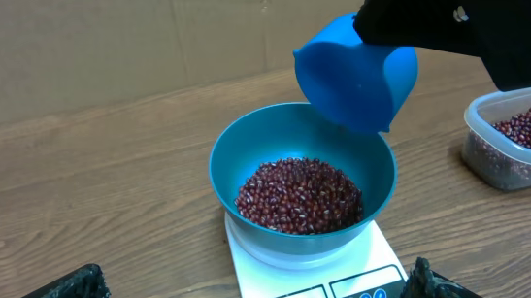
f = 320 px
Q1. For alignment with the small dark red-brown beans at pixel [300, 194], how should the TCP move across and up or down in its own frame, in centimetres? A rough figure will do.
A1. Go 4 cm to the right and 9 cm down.

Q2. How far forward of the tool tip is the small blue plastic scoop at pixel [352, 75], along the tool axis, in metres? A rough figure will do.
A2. Around 0.16 m forward.

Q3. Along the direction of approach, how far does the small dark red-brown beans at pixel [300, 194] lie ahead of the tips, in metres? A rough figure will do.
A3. About 0.20 m along the axis.

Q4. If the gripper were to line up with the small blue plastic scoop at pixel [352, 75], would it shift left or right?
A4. right

